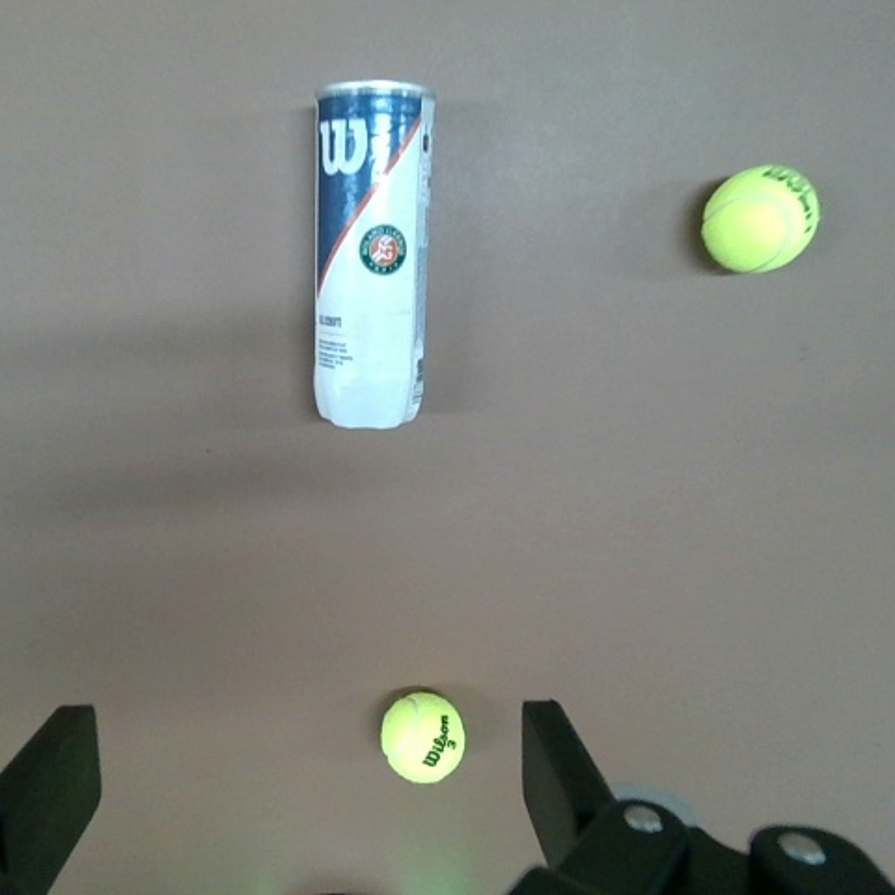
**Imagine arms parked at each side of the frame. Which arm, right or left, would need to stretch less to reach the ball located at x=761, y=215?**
right

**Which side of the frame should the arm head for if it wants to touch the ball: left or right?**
right

